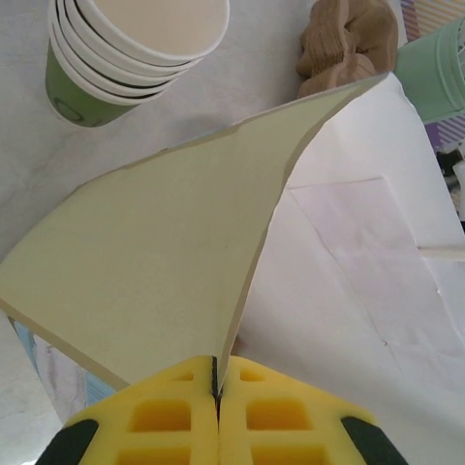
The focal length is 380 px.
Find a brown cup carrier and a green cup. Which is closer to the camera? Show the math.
Brown cup carrier: at (341, 44), depth ≈ 41.1 cm
Green cup: at (87, 110), depth ≈ 28.6 cm
Compare the depths: 28.6 < 41.1
Closer to the camera: green cup
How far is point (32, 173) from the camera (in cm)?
31.8
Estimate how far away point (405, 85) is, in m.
0.453
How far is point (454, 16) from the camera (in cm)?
63.7
